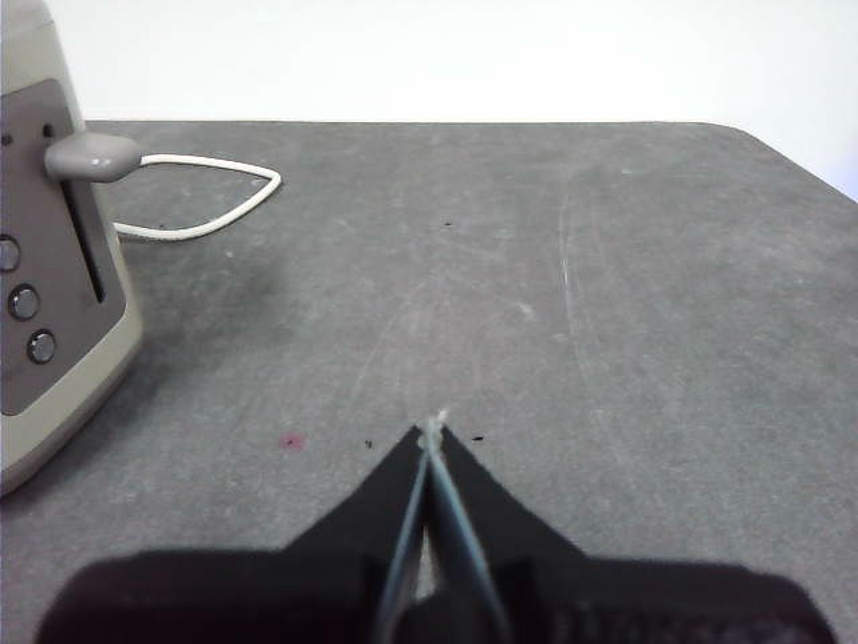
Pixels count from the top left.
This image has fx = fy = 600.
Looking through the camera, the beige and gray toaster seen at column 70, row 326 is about 25.3 cm away.
